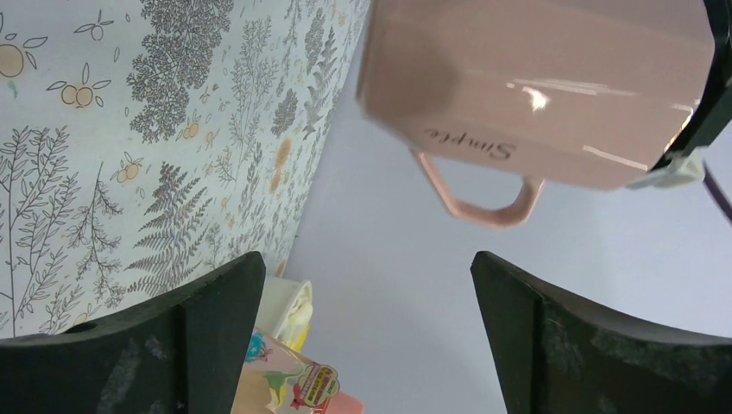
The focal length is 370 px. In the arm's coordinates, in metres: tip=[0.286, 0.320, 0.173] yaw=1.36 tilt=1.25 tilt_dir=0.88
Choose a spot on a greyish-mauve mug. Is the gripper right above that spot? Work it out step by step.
Greyish-mauve mug: pixel (545, 90)
Spot straight below the gripper: (25, 128)
Error right in the image: about 0.064 m
Error up in the image: about 0.044 m
Image right, in the arm's axes = (cos(yaw), sin(yaw)) = (cos(1.36), sin(1.36)) = (0.209, 0.978)
Image up, in the arm's axes = (-sin(yaw), cos(yaw)) = (-0.978, 0.209)
Move = error right * image right + error up * image up = 0.064 * (0.209, 0.978) + 0.044 * (-0.978, 0.209) = (-0.030, 0.072) m
New position = tip + move = (0.286, 0.320) + (-0.030, 0.072) = (0.256, 0.392) m
Distance to move = sqrt((-0.030)^2 + 0.072^2) = 0.078 m
Lined up (within 0.02 m)? 0.078 >= 0.02, so no
